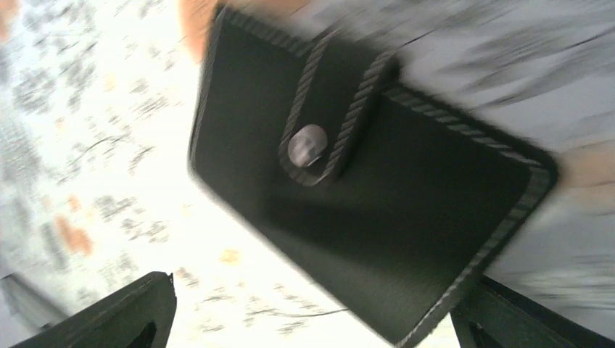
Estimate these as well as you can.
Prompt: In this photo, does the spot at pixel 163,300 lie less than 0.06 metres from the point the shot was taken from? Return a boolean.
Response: false

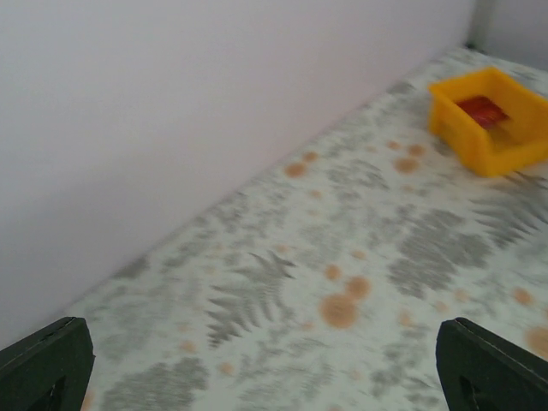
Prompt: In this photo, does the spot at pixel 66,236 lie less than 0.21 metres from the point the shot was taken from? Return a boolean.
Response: false

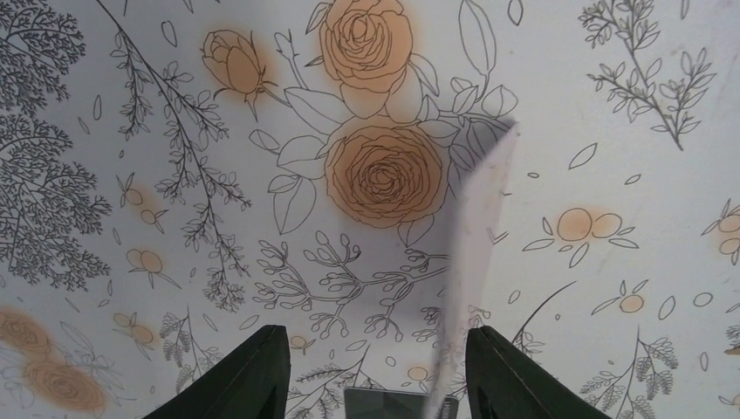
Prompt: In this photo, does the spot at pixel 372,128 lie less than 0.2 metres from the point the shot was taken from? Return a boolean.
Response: true

